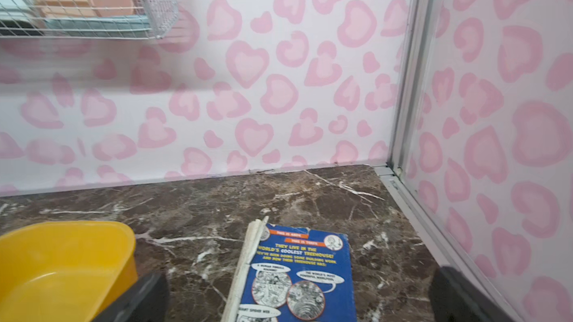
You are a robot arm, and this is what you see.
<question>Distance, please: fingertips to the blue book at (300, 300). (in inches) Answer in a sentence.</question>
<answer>The distance from the fingertips to the blue book at (300, 300) is 8.1 inches.</answer>
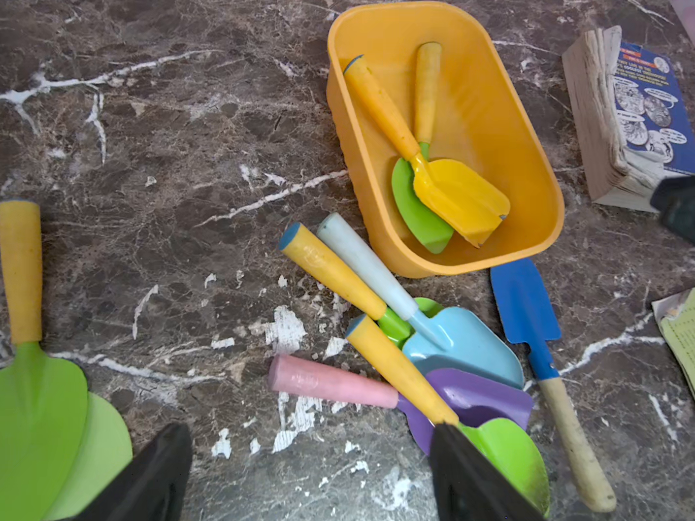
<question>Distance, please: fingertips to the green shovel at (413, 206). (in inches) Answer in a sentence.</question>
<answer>The distance from the fingertips to the green shovel at (413, 206) is 9.9 inches.</answer>
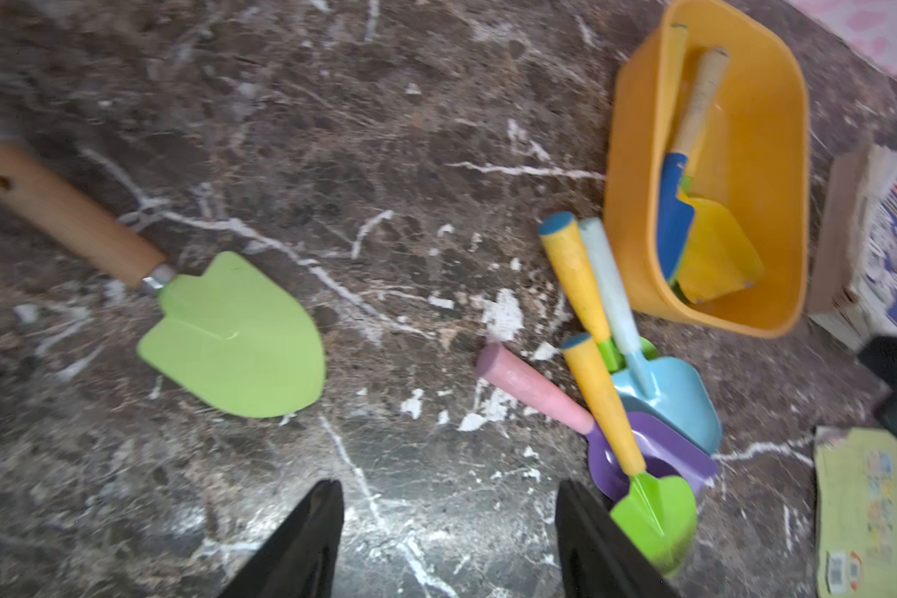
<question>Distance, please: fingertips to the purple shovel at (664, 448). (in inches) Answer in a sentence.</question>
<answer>The distance from the fingertips to the purple shovel at (664, 448) is 10.3 inches.</answer>
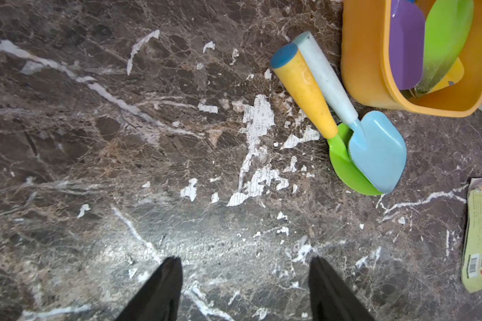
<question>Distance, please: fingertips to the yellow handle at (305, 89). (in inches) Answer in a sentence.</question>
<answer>The distance from the fingertips to the yellow handle at (305, 89) is 5.7 inches.</answer>
